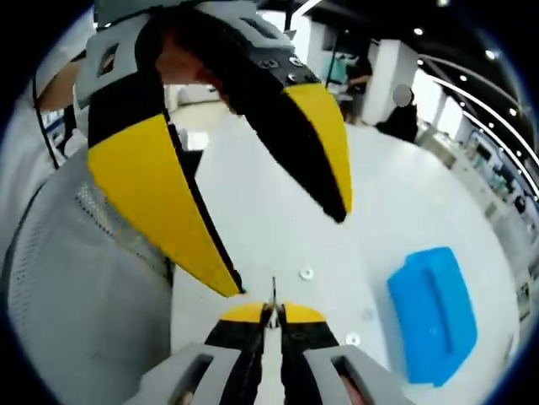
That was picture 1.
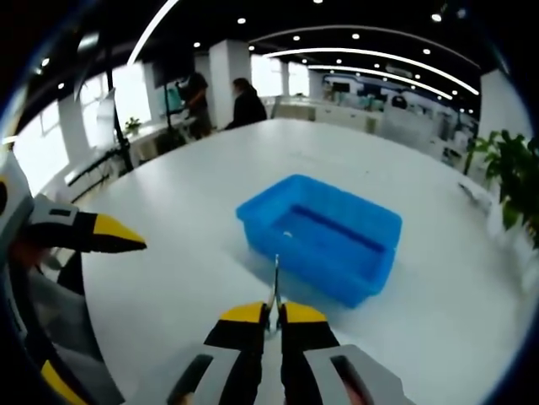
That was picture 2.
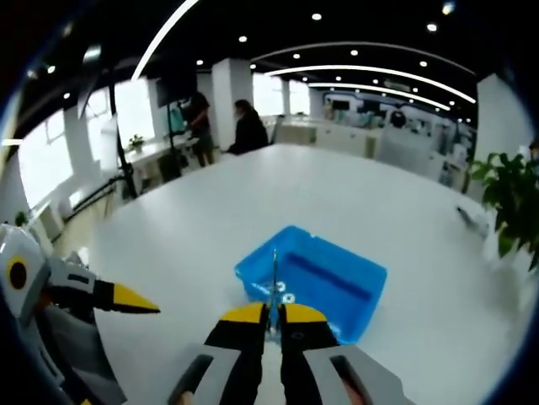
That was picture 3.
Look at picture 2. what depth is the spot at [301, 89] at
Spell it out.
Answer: four thousand three hundred eighty-six millimetres
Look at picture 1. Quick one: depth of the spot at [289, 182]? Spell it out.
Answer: two hundred ninety-nine millimetres
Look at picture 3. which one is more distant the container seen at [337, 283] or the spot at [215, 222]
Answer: the spot at [215, 222]
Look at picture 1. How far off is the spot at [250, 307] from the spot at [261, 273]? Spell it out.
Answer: ninety-three millimetres
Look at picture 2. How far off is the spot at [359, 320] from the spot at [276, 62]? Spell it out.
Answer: five thousand five hundred sixty-two millimetres
